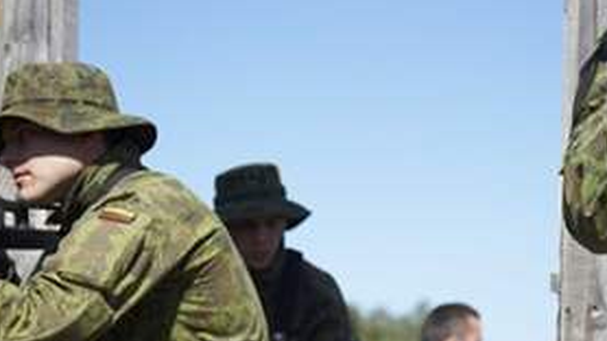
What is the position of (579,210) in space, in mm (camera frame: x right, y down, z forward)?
(532, 78, 3384)

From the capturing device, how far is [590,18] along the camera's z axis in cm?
508

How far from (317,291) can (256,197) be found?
0.47 m

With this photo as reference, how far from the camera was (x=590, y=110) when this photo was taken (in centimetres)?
354

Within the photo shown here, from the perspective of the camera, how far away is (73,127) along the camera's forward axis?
4742 millimetres

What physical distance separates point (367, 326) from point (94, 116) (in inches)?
1555

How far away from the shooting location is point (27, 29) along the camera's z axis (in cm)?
581

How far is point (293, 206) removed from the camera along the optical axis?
281 inches

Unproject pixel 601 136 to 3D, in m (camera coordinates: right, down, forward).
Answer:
(0.57, -0.06, 3.34)

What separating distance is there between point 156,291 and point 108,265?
29 cm

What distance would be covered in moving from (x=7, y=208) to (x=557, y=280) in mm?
1598

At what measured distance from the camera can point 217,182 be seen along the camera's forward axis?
7384mm

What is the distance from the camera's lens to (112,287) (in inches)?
177

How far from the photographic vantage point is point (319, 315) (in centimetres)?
721

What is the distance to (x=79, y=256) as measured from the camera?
4.48 meters

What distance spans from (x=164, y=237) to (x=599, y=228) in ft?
5.18

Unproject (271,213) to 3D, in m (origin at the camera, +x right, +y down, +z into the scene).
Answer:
(-0.13, 0.17, 7.07)

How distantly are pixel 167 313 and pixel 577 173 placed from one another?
5.39ft
